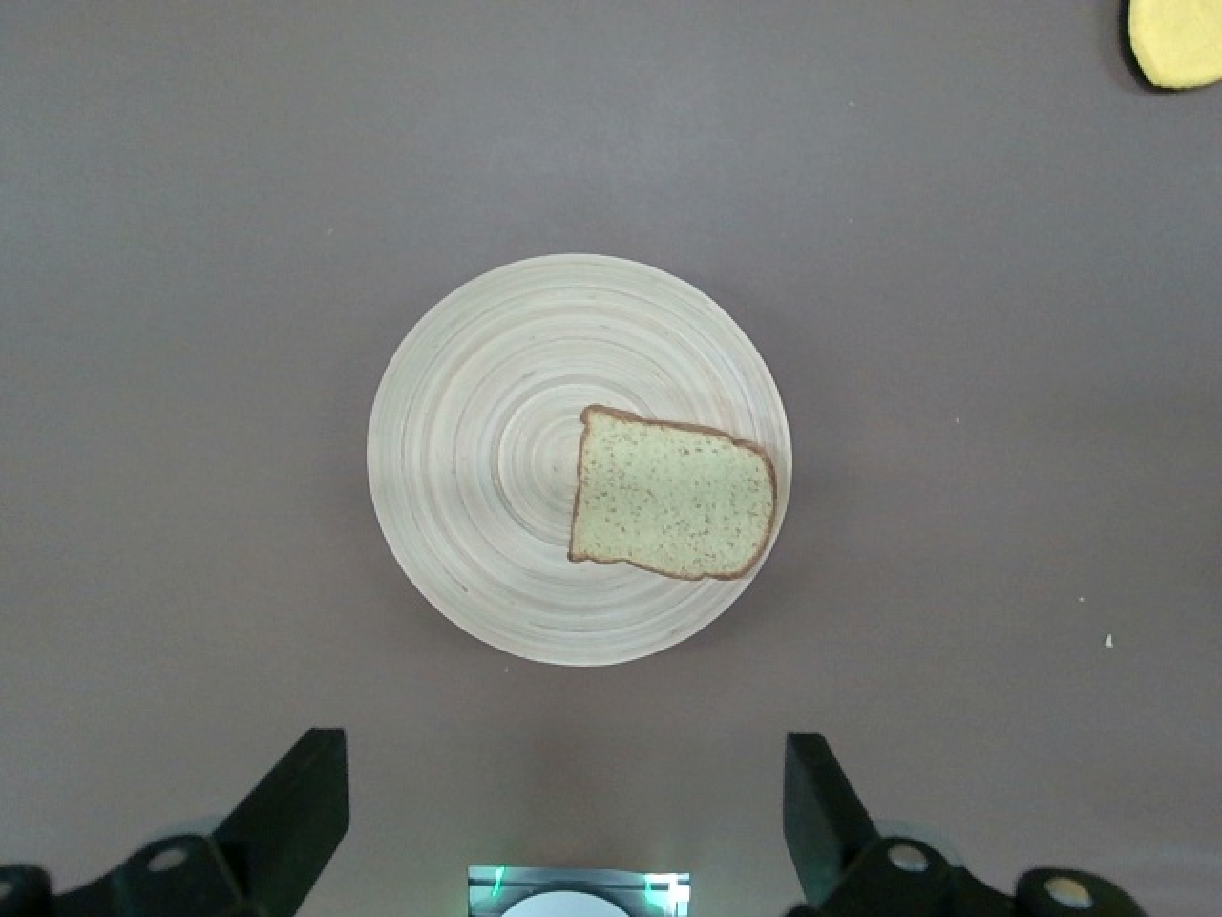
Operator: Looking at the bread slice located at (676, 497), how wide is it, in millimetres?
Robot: 139
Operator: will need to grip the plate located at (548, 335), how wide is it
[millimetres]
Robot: 294
